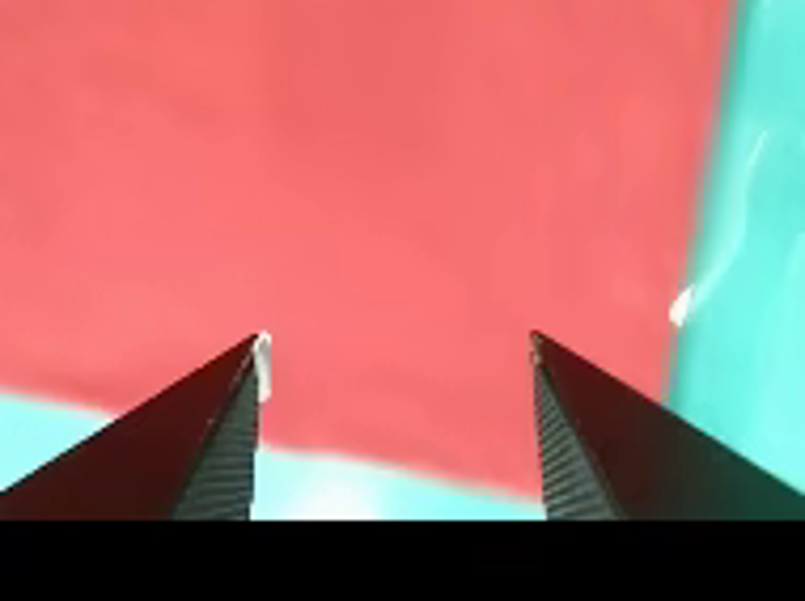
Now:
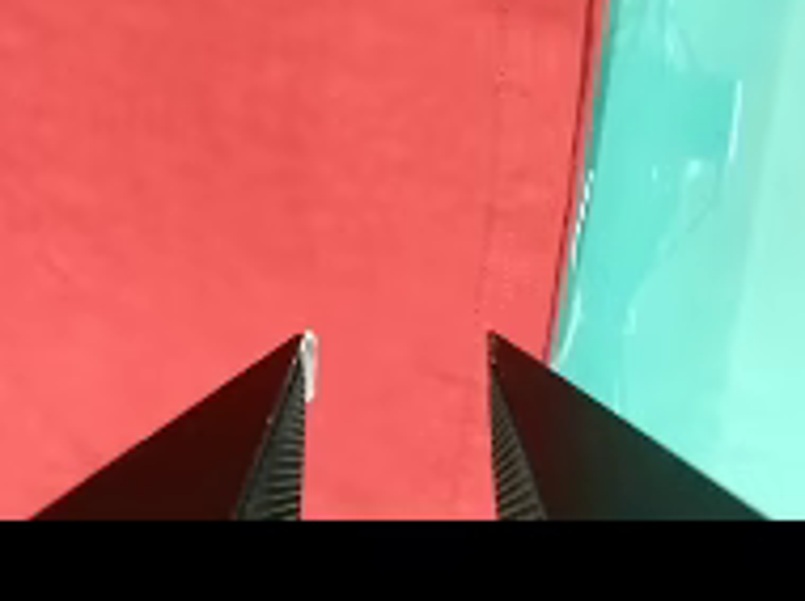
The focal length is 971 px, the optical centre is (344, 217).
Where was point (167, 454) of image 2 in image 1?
on the gripper
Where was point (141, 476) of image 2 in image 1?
on the gripper
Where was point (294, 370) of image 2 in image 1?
on the gripper
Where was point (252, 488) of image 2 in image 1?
on the gripper
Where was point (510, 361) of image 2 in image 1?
on the gripper
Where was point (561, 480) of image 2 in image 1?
on the gripper
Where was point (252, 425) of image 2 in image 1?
on the gripper
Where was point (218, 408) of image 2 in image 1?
on the gripper
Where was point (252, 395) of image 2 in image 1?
on the gripper
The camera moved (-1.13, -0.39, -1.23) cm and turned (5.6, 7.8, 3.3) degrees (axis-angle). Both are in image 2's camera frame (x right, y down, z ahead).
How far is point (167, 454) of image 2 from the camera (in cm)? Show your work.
Same point in image 1: it moves with the camera, so can't triangulate
Estimated depth: about 11.8 cm
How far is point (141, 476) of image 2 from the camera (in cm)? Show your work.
Same point in image 1: it moves with the camera, so can't triangulate
Estimated depth: about 11.2 cm
